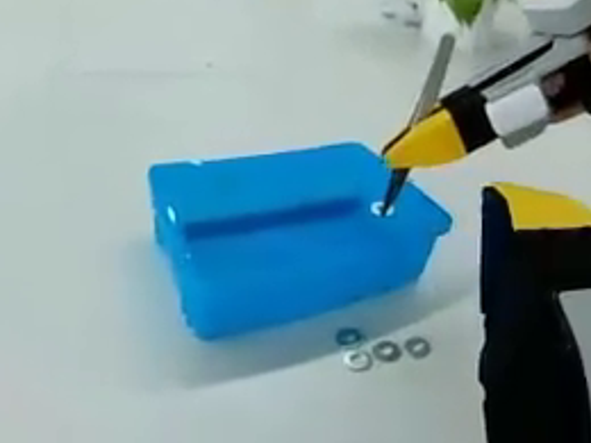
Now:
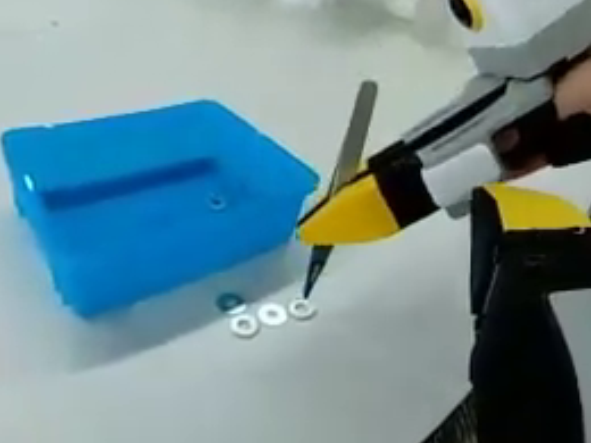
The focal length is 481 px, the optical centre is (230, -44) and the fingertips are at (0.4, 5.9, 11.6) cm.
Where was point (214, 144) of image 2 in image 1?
[357, 184]
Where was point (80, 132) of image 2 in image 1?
[226, 169]
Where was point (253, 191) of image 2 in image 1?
[388, 231]
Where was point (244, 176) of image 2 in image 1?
[382, 216]
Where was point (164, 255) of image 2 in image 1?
[295, 286]
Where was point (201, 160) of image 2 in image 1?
[342, 199]
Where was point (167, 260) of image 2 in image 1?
[296, 290]
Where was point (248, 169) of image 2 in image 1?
[387, 210]
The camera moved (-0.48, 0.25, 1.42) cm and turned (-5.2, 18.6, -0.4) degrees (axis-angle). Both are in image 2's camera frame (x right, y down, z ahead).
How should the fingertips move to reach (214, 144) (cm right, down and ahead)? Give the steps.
In image 1: (357, 184)
Lens distortion: too large to triangulate
Depth by eye ~ 35.0 cm
Right of the camera ~ -1.2 cm
Down from the camera ~ 14.5 cm
From the fingertips = (right, down, depth) - fingertips = (-1.2, 14.5, 35.0) - (0.4, 5.9, 11.6) = (-1.6, 8.6, 23.4) cm
Between the fingers? no
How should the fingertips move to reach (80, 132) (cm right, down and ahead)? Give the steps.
In image 1: (226, 169)
Lens distortion: too large to triangulate
Depth by eye ~ 29.1 cm
Right of the camera ~ -9.9 cm
Down from the camera ~ 11.6 cm
From the fingertips = (right, down, depth) - fingertips = (-9.9, 11.6, 29.1) - (0.4, 5.9, 11.6) = (-10.3, 5.7, 17.5) cm
Between the fingers? no
